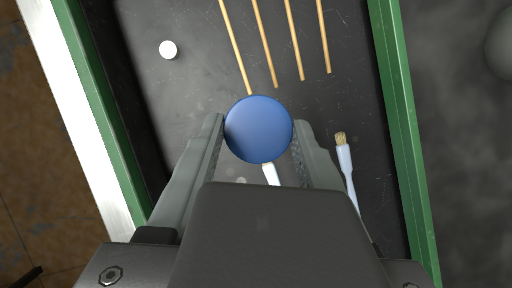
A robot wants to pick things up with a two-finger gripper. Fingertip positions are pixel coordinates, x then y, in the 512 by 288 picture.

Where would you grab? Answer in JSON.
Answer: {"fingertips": [[163, 66], [179, 36]]}

